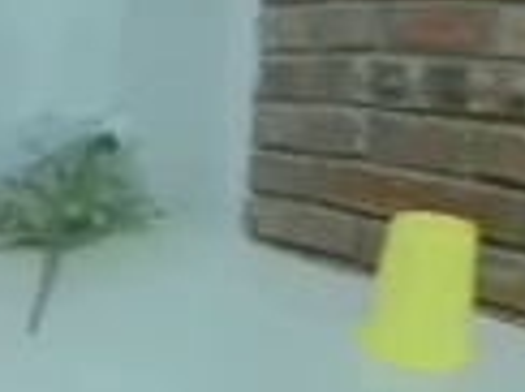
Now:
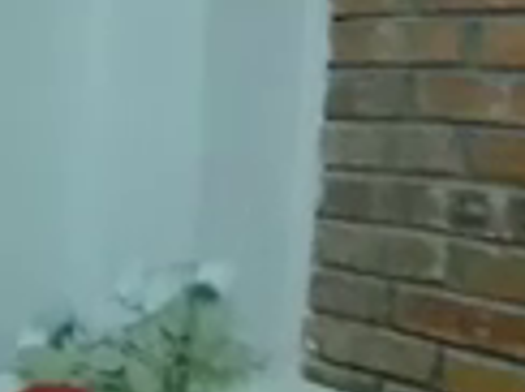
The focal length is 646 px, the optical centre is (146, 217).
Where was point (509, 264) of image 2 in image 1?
[426, 133]
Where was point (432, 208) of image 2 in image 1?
[355, 83]
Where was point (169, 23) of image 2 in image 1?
out of view
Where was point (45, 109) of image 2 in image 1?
out of view
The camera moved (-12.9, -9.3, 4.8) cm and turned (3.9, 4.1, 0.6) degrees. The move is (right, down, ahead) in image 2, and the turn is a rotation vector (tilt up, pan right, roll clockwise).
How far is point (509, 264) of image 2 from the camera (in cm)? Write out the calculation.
In image 1: (426, 133)
Lens distortion: too large to triangulate
Depth ≈ 61.3 cm
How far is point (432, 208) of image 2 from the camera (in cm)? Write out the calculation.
In image 1: (355, 83)
Lens distortion: too large to triangulate
Depth ≈ 66.9 cm
